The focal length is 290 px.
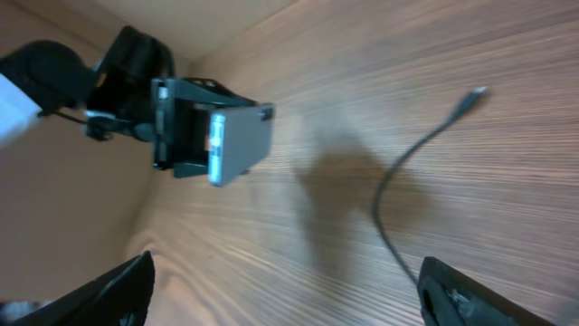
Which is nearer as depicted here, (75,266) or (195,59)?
(75,266)

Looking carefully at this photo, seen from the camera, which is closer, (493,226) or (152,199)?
(493,226)

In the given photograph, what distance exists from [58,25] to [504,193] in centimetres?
99.8

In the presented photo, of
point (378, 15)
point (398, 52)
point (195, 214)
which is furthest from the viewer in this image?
point (195, 214)

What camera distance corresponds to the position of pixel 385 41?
0.405m

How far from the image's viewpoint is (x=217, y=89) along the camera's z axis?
298mm

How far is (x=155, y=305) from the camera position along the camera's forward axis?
0.621 meters

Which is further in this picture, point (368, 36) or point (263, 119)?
point (368, 36)

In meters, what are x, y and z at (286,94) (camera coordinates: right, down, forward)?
(-0.001, -0.122, 0.531)

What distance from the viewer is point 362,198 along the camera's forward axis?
13.74 inches

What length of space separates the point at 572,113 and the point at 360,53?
10.25 inches

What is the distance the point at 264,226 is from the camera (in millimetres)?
455

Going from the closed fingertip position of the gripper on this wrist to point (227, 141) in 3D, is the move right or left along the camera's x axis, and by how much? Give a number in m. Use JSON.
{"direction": "left", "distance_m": 0.051}

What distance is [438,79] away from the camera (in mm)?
330

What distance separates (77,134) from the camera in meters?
0.790

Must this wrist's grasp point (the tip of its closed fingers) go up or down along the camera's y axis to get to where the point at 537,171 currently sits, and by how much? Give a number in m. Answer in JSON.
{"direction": "up", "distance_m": 0.027}

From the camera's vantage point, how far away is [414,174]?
31.3 cm

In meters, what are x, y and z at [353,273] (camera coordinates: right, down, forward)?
(0.074, 0.123, 0.326)

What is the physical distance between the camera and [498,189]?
0.837ft

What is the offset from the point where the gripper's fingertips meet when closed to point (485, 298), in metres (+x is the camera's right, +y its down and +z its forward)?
(0.045, -0.004, -0.029)

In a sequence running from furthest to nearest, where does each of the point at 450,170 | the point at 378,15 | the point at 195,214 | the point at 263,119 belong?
1. the point at 195,214
2. the point at 378,15
3. the point at 263,119
4. the point at 450,170

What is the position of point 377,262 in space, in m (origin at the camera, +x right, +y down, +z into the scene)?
(0.097, 0.106, 0.311)

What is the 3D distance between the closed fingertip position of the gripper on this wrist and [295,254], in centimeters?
31.1

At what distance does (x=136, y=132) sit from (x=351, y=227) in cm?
27.0

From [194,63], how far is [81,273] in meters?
0.694

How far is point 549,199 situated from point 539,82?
10.7cm

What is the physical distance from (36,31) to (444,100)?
92.6cm
